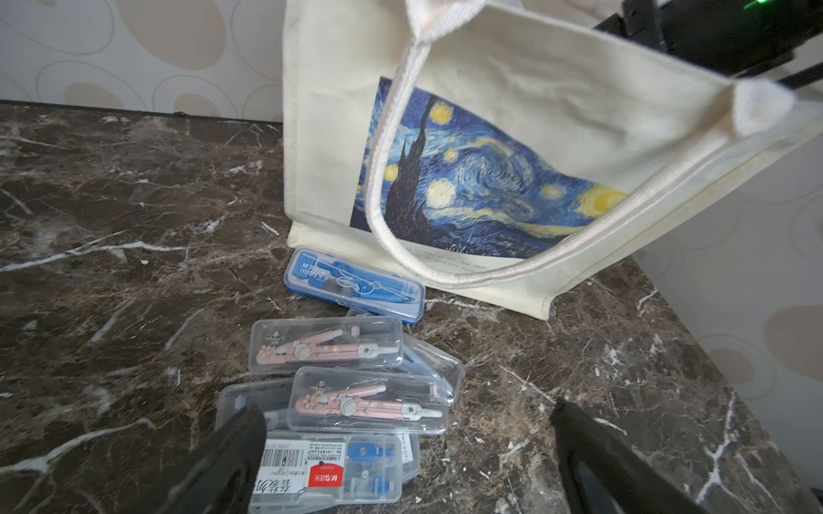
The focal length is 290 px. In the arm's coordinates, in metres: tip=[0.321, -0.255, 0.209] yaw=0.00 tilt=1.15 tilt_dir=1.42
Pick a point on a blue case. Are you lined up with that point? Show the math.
Blue case: pixel (354, 285)
Spot straight below the gripper: (340, 462)
Error right in the picture ≈ -0.004 m
Error up in the picture ≈ 0.159 m
Picture right, in the arm's axes = (cos(yaw), sin(yaw)) = (cos(0.00), sin(0.00)) = (1.000, 0.000)
Picture up, in the arm's axes = (-sin(yaw), cos(yaw)) = (0.000, 1.000)
Move = error right × picture right + error up × picture up = -0.004 × (1.000, 0.000) + 0.159 × (0.000, 1.000) = (-0.004, 0.159) m
Goal = tip + move = (0.321, -0.255) + (-0.004, 0.159) = (0.317, -0.096) m
Distance to move = √((-0.004)² + 0.159²) = 0.159 m
Lined up (within 0.02 m)? 0.159 ≥ 0.02, so no
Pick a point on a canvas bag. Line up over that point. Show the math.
Canvas bag: pixel (535, 111)
Spot straight below the gripper: (340, 462)
Error right in the picture ≈ 0.076 m
Error up in the picture ≈ 0.169 m
Picture right, in the arm's axes = (cos(yaw), sin(yaw)) = (cos(0.00), sin(0.00)) = (1.000, 0.000)
Picture up, in the arm's axes = (-sin(yaw), cos(yaw)) = (0.000, 1.000)
Move = error right × picture right + error up × picture up = 0.076 × (1.000, 0.000) + 0.169 × (0.000, 1.000) = (0.076, 0.169) m
Goal = tip + move = (0.321, -0.255) + (0.076, 0.169) = (0.397, -0.086) m
Distance to move = √(0.076² + 0.169²) = 0.185 m
Already lined up (within 0.02 m)? 0.185 ≥ 0.02, so no
